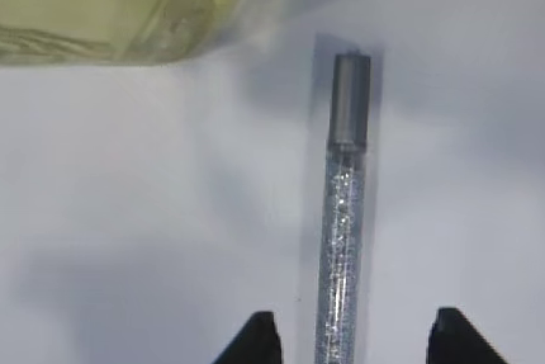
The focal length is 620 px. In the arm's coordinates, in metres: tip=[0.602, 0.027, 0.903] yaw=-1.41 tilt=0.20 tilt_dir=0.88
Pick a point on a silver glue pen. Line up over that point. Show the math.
Silver glue pen: pixel (344, 204)
Going straight down, the gripper lands at: (383, 186)
Gap right in the picture ≈ -0.013 m
Gap up in the picture ≈ -0.004 m
Picture right, in the arm's axes = (cos(yaw), sin(yaw)) = (cos(-1.41), sin(-1.41)) = (0.160, -0.987)
Picture up, in the arm's axes = (-sin(yaw), cos(yaw)) = (0.987, 0.160)
Move = gap right · picture right + gap up · picture up = -0.013 · (0.160, -0.987) + (-0.004) · (0.987, 0.160) = (-0.006, 0.012) m
New position = tip + move = (0.602, 0.027) + (-0.006, 0.012) = (0.596, 0.039) m
Length of the move = √((-0.006)² + 0.012²) = 0.013 m
Lined up already (within 0.02 m)? 0.013 < 0.02, so yes
